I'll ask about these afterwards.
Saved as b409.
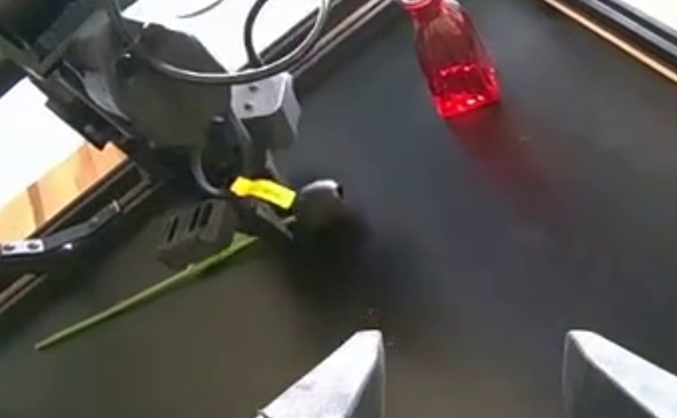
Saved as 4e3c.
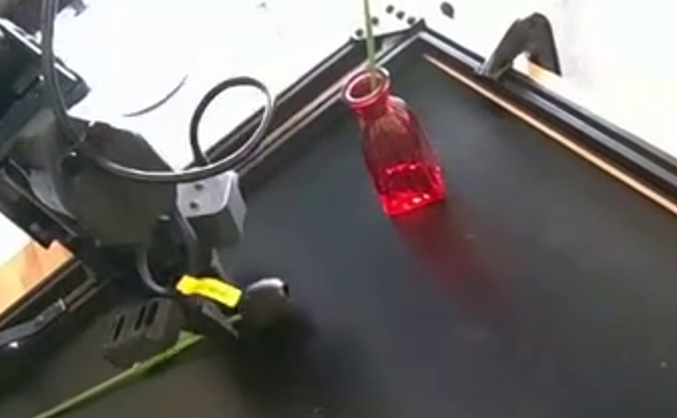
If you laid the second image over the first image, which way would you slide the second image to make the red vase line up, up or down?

up

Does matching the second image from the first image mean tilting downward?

no

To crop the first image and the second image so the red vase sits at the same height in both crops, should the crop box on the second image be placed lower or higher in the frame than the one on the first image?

lower

